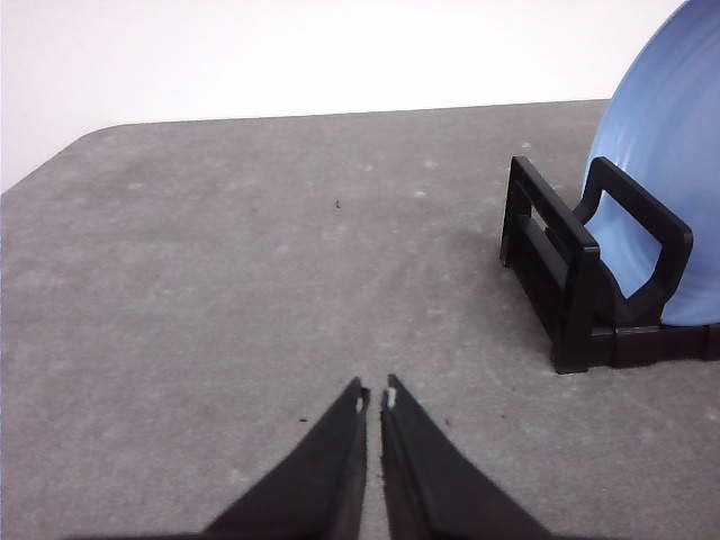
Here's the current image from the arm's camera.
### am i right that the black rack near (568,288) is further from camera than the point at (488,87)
No.

